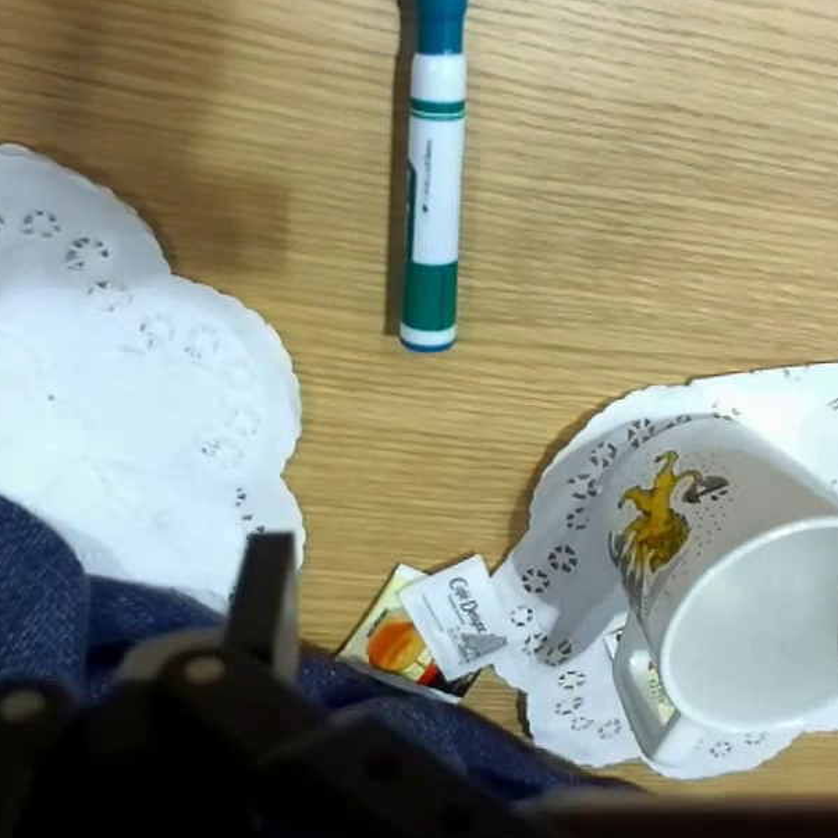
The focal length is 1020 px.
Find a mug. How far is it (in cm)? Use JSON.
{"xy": [737, 531], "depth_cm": 33.2}
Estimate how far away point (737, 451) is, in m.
0.38
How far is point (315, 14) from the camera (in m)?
0.31
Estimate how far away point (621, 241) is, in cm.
36.5
